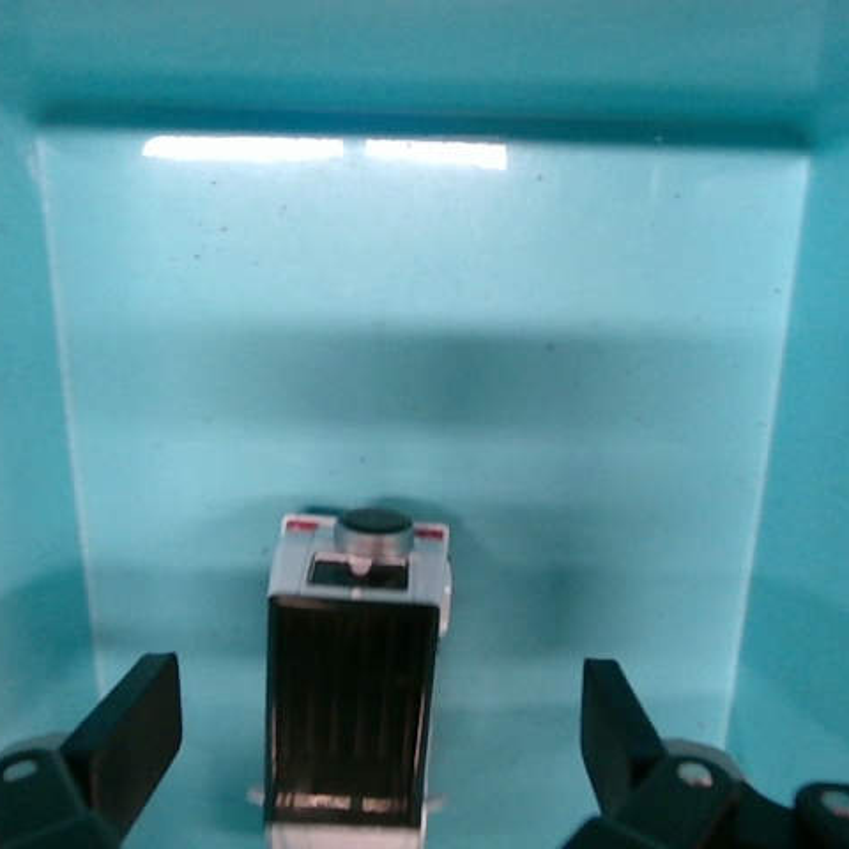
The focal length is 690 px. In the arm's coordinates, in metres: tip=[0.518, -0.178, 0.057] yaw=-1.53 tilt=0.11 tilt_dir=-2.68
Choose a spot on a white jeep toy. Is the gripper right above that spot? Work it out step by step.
White jeep toy: pixel (354, 680)
Going straight down, the gripper lands at: (387, 660)
Gap right in the picture ≈ -0.008 m
Gap up in the picture ≈ -0.006 m
Picture right, in the arm's axes = (cos(yaw), sin(yaw)) = (cos(-1.53), sin(-1.53)) = (0.041, -0.999)
Picture up, in the arm's axes = (-sin(yaw), cos(yaw)) = (0.999, 0.041)
Move = gap right × picture right + gap up × picture up = -0.008 × (0.041, -0.999) + (-0.006) × (0.999, 0.041) = (-0.006, 0.008) m
New position = tip + move = (0.518, -0.178) + (-0.006, 0.008) = (0.512, -0.170) m
Length of the move = √((-0.006)² + 0.008²) = 0.010 m
Lined up (within 0.02 m)? 0.010 < 0.02, so yes
